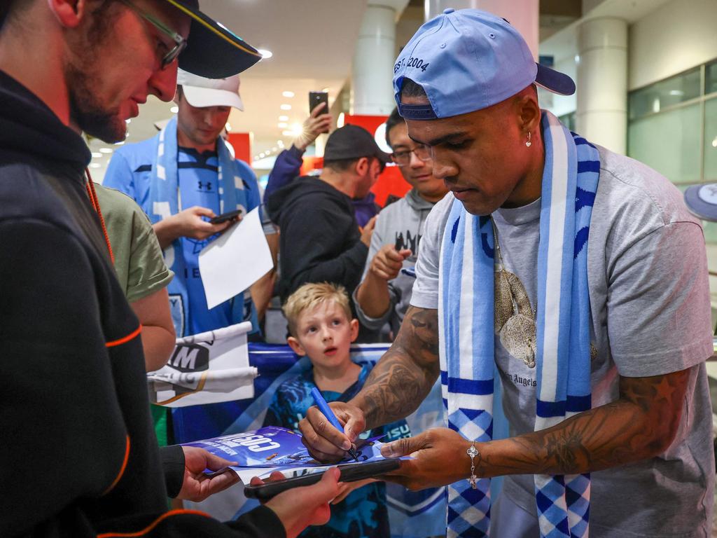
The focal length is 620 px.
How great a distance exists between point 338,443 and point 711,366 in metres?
5.64

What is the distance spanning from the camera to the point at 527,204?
1.57 meters

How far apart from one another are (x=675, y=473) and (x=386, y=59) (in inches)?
380

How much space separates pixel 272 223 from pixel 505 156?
2.02m

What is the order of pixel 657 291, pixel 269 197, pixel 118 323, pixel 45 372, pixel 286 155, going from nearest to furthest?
pixel 45 372
pixel 118 323
pixel 657 291
pixel 269 197
pixel 286 155

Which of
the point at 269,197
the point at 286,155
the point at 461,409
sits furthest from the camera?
the point at 286,155

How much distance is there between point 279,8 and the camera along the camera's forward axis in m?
7.68

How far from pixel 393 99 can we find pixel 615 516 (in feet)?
30.7

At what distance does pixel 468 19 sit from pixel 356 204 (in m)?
3.18

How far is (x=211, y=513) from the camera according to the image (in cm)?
274

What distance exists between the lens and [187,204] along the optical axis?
2.92 metres

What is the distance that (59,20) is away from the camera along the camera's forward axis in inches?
31.1

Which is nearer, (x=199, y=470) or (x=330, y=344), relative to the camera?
(x=199, y=470)

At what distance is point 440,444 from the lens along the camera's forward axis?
55.0 inches

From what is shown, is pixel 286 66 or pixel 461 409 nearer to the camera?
pixel 461 409

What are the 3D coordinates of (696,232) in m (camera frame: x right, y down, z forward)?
(0.73, -0.08, 1.34)

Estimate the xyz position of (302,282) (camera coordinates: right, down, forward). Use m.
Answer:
(-0.26, 0.06, 2.88)

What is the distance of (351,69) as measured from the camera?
11.1 m

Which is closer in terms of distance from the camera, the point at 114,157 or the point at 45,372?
the point at 45,372

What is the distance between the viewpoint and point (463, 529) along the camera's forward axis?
1.72m

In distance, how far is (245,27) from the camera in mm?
8422

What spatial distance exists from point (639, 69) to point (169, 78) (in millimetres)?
11582

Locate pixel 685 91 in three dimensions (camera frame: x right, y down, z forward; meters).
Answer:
(5.33, -2.89, 10.10)
